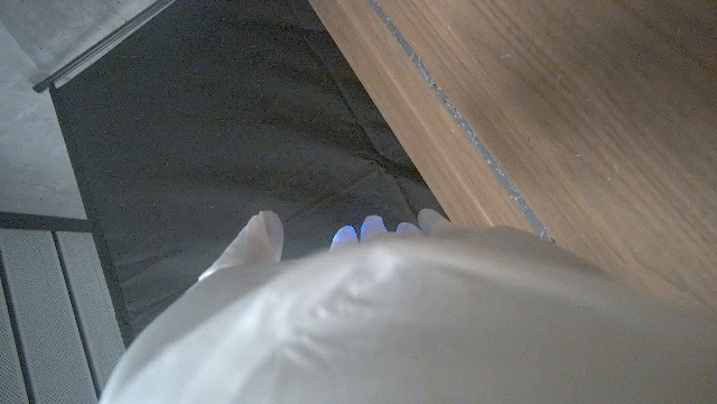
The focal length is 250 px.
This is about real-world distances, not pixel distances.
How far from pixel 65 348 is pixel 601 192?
164.0 cm

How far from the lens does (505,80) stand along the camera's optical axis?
0.657ft

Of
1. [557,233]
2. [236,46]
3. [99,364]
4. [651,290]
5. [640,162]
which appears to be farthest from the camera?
[99,364]

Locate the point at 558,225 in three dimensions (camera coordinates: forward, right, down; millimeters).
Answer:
(231, 189, 14)

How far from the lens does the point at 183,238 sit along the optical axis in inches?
25.24

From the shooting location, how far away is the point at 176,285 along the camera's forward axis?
63.0cm

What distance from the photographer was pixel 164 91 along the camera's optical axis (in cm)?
71.9

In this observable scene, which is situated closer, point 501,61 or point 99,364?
point 501,61

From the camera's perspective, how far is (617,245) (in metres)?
0.185

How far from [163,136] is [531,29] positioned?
0.839 m

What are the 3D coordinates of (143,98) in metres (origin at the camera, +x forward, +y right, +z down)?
(0.729, -0.608, -0.292)

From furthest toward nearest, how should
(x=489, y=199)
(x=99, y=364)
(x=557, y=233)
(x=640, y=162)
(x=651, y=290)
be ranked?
1. (x=99, y=364)
2. (x=489, y=199)
3. (x=557, y=233)
4. (x=651, y=290)
5. (x=640, y=162)

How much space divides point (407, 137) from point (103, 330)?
1.382m

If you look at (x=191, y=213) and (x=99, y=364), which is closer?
(x=191, y=213)

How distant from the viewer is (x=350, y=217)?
0.576 m

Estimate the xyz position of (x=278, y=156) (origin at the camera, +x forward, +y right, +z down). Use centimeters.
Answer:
(62.7, -18.6, -11.8)

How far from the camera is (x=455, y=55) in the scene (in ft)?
0.793

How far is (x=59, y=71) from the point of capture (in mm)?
815

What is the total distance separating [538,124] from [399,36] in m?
0.208

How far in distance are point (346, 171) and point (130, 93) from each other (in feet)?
2.296

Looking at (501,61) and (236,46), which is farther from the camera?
(236,46)

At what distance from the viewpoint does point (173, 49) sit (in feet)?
2.416

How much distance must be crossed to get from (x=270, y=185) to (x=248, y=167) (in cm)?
7.8
